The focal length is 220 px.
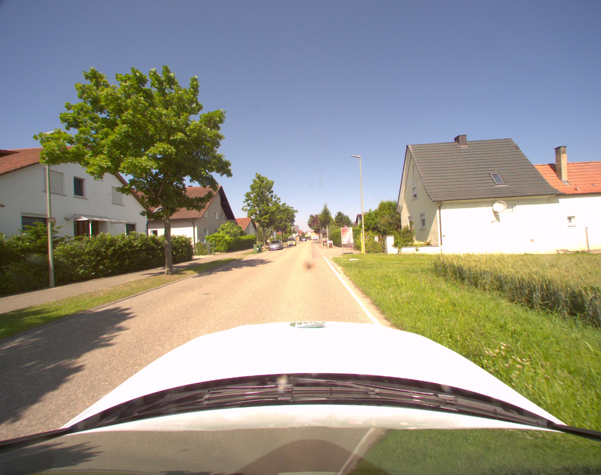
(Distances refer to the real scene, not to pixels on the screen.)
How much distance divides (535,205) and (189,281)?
2412cm

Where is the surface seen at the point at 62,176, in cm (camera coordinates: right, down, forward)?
(-1510, -366, 1402)

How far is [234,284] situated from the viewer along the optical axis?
7.77 metres

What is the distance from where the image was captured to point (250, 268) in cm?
1212

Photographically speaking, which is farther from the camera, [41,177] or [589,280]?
[41,177]

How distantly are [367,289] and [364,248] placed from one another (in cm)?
1327

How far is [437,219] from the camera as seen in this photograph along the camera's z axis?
700 inches

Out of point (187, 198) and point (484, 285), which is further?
point (187, 198)

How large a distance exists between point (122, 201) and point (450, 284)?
22999mm

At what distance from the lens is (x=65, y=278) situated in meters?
9.83

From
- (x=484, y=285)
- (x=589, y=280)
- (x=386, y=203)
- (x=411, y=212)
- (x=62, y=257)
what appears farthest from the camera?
(x=386, y=203)

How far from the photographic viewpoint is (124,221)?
730 inches

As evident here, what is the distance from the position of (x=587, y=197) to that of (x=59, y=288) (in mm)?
32325

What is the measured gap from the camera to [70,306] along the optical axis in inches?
238

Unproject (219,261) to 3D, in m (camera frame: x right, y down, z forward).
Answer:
(-6.71, 1.93, 17.76)

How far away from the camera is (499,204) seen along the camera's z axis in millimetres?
17094

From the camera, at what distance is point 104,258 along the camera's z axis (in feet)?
37.2

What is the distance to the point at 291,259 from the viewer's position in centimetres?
1620

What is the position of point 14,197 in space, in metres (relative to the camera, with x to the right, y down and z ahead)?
(-14.99, -1.99, 11.63)

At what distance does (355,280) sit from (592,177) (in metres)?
24.8

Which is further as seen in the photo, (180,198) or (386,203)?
(386,203)

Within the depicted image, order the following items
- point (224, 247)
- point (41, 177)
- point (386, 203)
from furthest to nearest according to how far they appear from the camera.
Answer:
point (386, 203), point (224, 247), point (41, 177)

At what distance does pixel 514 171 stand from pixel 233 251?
1219 inches
